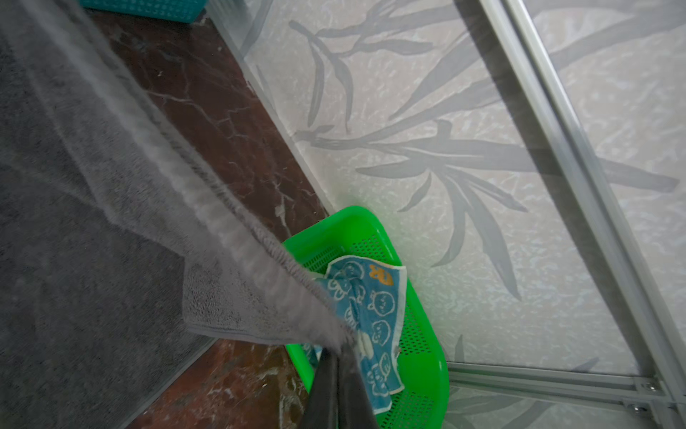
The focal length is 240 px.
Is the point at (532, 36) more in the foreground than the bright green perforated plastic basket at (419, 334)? yes
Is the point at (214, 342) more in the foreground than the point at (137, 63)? yes
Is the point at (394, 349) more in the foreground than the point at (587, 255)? no
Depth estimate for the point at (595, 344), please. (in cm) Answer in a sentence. The depth is 37.7 cm.
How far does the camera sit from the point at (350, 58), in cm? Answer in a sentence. I'd estimate 41.3 cm.
